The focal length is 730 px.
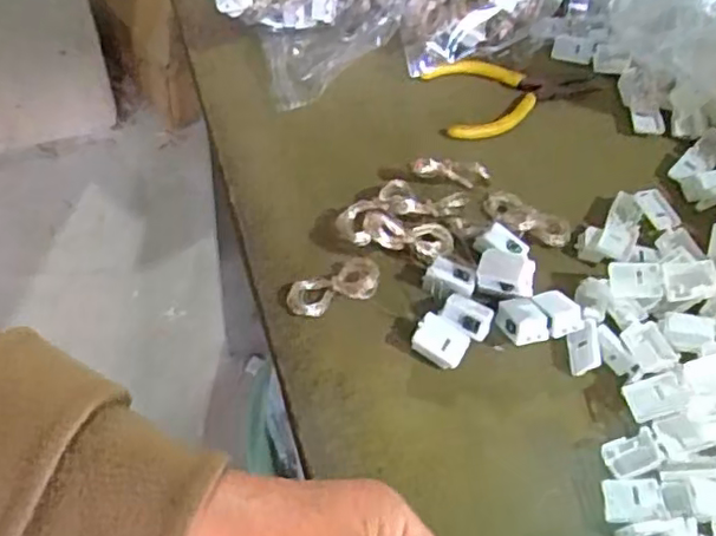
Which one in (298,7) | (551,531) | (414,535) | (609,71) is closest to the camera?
(414,535)

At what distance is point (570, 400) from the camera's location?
376 millimetres

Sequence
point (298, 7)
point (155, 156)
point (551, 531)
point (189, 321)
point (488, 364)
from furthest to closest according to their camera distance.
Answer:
1. point (155, 156)
2. point (189, 321)
3. point (298, 7)
4. point (488, 364)
5. point (551, 531)

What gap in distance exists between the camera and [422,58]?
470 millimetres

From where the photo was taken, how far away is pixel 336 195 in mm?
431

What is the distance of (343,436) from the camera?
355 millimetres

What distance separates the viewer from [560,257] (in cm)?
42.0

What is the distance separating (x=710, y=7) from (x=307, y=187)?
0.245 metres

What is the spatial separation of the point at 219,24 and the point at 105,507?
0.340m

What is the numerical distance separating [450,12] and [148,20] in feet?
2.852

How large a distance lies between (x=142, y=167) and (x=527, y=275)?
101.9cm

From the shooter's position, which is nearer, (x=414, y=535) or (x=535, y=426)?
(x=414, y=535)

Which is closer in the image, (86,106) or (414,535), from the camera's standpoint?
(414,535)

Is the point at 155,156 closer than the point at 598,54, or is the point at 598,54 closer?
the point at 598,54

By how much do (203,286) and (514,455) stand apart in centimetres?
86.0

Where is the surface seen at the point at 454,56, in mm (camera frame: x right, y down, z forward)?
(63, -139, 477)

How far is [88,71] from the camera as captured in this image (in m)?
1.148

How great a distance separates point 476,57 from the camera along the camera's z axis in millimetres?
484

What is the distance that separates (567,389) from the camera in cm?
37.9

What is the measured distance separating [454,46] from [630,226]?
0.161 metres

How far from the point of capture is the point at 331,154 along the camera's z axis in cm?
44.5

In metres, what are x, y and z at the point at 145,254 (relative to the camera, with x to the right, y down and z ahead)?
(-0.345, -0.022, 1.182)

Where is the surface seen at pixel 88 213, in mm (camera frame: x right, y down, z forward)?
(-449, -91, 1208)
